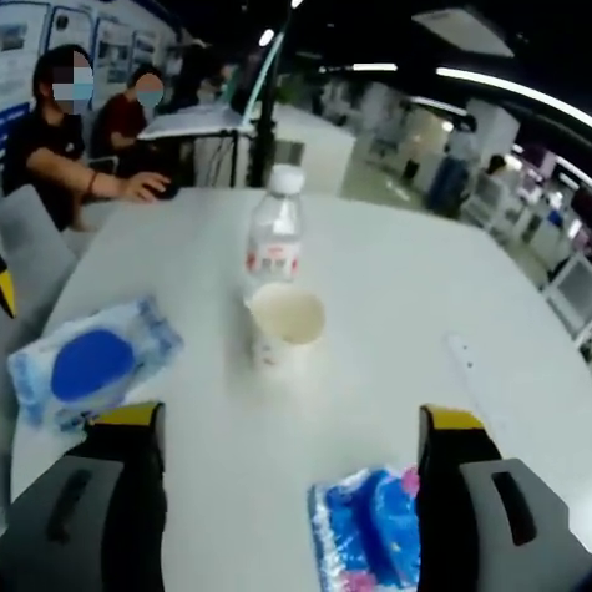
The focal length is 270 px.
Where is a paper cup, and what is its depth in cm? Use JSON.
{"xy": [287, 312], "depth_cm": 26.5}
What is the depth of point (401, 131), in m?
3.725
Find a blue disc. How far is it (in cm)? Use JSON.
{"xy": [95, 360], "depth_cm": 21.8}
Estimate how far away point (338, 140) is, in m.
1.757
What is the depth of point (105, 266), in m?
0.335
